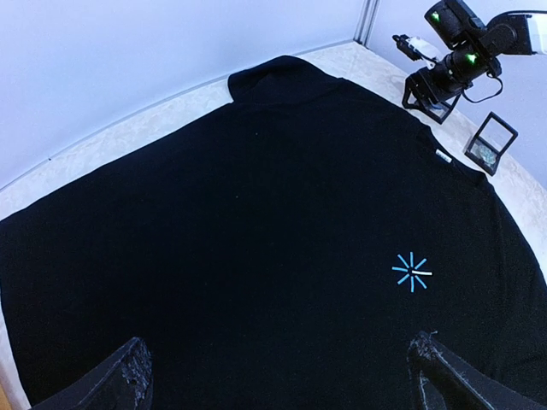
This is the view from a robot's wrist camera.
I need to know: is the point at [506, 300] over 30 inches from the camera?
No
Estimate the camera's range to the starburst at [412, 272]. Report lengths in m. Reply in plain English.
The starburst at [412, 272] lies at roughly 0.330 meters from the camera.
